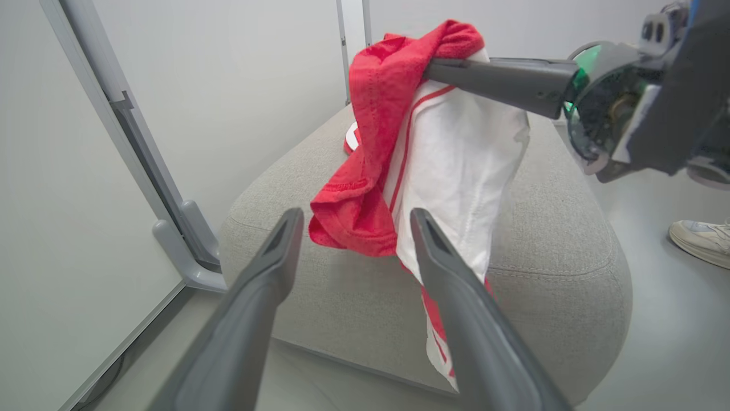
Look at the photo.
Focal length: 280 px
the spot at pixel 623,65 vs the spot at pixel 116,29, which is further away
spot at pixel 116,29

the spot at pixel 607,129 vs the spot at pixel 644,273, which is further away
spot at pixel 644,273

the spot at pixel 302,167 vs the spot at pixel 272,254, which is further away
spot at pixel 302,167

I want to know how far the spot at pixel 275,380 is from the camera. Measure in centimetres. No need to be exact. Number only.
54

how far is the spot at pixel 116,29 from the spot at pixel 272,254 in real life
Measure in centimetres. No need to be exact. Number only.
68

